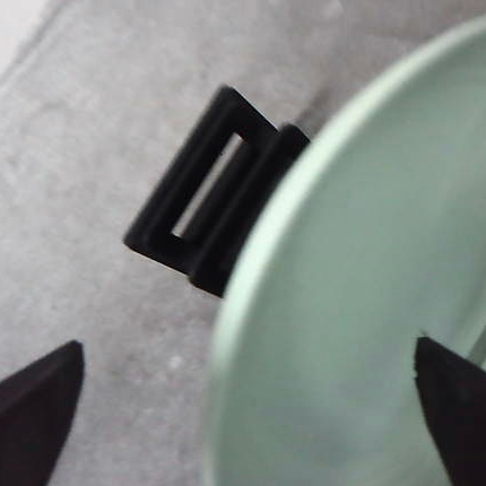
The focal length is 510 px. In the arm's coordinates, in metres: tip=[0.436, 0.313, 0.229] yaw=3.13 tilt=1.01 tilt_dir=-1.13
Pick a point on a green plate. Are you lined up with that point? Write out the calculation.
Green plate: pixel (435, 215)
Going straight down, the gripper lands at: (251, 356)
Offset right in the picture ≈ 0.039 m
Offset up in the picture ≈ 0.048 m
Picture right, in the arm's axes = (cos(yaw), sin(yaw)) = (cos(3.13), sin(3.13)) = (-1.000, 0.012)
Picture up, in the arm's axes = (-sin(yaw), cos(yaw)) = (-0.012, -1.000)
Move = offset right × picture right + offset up × picture up = 0.039 × (-1.000, 0.012) + 0.048 × (-0.012, -1.000) = (-0.040, -0.048) m
Target = tip + move = (0.436, 0.313) + (-0.040, -0.048) = (0.396, 0.265) m
Distance to move = √((-0.040)² + (-0.048)²) = 0.062 m
Lined up (within 0.02 m)? 0.062 ≥ 0.02, so no
